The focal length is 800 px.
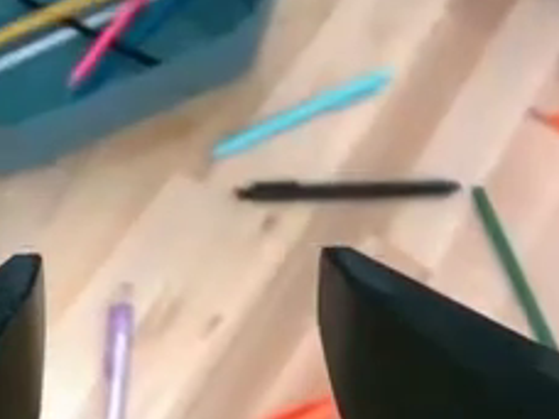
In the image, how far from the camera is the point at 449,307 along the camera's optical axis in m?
0.09

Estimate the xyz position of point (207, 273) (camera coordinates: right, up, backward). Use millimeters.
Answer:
(-48, -41, -518)

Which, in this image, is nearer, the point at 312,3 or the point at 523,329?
the point at 523,329

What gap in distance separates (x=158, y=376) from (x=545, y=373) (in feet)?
1.42

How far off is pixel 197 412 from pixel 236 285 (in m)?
0.08

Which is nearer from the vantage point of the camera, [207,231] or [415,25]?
[207,231]

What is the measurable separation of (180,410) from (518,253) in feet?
0.77

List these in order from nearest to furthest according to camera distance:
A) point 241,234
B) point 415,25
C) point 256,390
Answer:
1. point 256,390
2. point 241,234
3. point 415,25

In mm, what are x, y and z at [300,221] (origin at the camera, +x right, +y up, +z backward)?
(11, -7, -540)

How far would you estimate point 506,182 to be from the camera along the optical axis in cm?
56.6

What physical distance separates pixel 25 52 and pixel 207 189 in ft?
0.58

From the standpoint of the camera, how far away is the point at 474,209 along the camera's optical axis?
556 mm

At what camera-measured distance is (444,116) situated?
58.4cm

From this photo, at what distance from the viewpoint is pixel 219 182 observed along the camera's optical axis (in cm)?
54.7

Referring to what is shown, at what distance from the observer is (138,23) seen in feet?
1.94

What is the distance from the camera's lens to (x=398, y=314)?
88 mm

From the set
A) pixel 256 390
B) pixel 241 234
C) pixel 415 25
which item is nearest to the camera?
pixel 256 390

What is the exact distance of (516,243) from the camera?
54.7 centimetres

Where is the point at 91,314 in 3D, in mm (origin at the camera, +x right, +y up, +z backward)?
(-120, -67, -499)

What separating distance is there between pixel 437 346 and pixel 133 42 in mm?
537

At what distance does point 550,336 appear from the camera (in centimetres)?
52.2

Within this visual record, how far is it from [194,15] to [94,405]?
299 millimetres

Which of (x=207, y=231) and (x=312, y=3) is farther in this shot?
(x=312, y=3)
